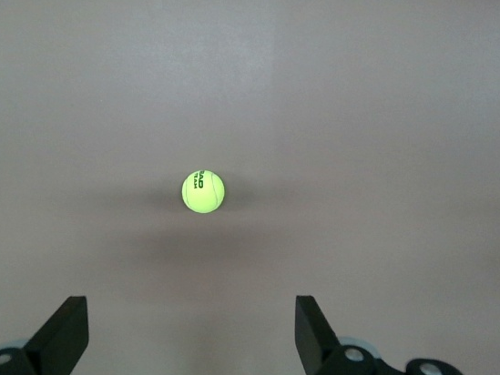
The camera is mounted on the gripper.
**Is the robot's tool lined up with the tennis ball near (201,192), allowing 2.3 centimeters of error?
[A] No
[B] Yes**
B

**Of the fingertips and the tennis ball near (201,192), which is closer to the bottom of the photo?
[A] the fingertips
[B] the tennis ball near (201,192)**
A

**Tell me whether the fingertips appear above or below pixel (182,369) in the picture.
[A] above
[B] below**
A

